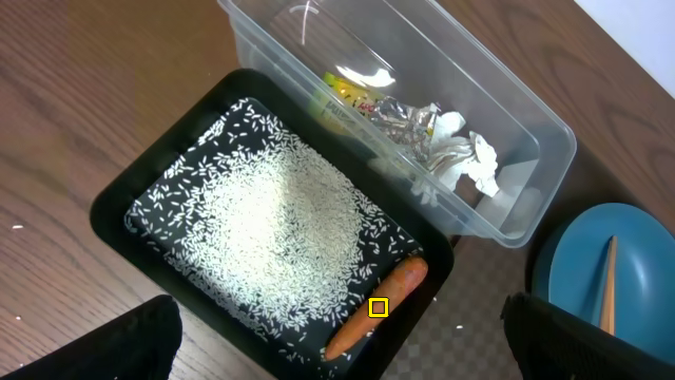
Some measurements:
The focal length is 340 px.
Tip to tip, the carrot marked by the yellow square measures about 12.9 centimeters.
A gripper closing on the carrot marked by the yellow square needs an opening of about 2.3 centimeters.
